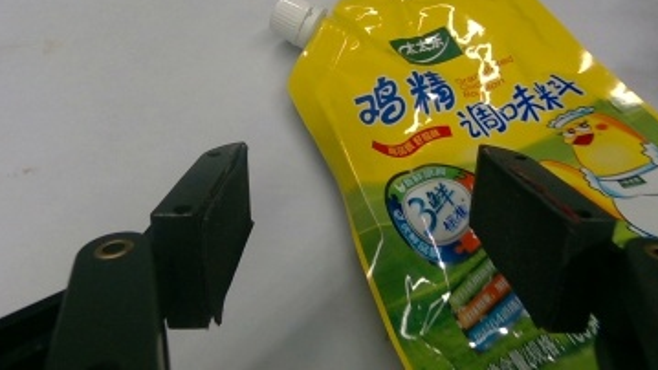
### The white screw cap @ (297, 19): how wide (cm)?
about 2.1 cm

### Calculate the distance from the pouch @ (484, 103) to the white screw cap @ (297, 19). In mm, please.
about 93 mm

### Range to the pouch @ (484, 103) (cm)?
about 17.9 cm

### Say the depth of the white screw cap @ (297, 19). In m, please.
about 0.180 m

